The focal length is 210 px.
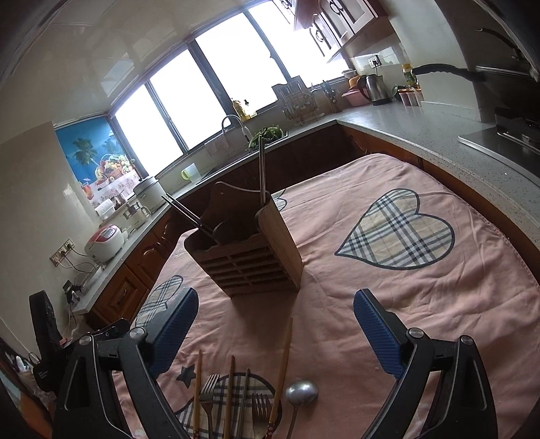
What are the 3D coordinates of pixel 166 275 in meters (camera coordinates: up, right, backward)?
(-0.135, -0.332, -0.572)

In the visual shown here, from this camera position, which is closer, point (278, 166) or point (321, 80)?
point (278, 166)

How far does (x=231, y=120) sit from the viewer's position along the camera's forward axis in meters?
1.71

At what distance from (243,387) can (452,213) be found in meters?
0.40

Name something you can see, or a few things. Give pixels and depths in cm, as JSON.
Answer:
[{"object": "metal spoon", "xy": [301, 392], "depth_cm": 17.3}, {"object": "wooden utensil holder", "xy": [246, 257], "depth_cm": 29.0}]

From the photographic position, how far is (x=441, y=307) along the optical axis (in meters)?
0.17

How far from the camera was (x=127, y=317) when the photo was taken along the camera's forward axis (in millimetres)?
888

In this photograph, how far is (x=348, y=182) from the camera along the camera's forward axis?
0.51 meters

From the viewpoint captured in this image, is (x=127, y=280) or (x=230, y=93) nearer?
(x=127, y=280)

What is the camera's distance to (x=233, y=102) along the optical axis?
5.415 ft

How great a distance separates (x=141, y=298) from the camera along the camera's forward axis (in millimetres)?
1043

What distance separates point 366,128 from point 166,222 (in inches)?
58.14

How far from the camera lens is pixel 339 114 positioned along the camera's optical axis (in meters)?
1.32

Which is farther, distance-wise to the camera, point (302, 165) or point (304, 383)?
point (302, 165)

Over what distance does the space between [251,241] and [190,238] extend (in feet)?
0.40

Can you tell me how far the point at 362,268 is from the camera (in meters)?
0.28

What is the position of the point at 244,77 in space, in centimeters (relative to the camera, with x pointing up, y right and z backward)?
(153.7, -30.1, -163.4)

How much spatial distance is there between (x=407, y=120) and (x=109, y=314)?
1633 mm
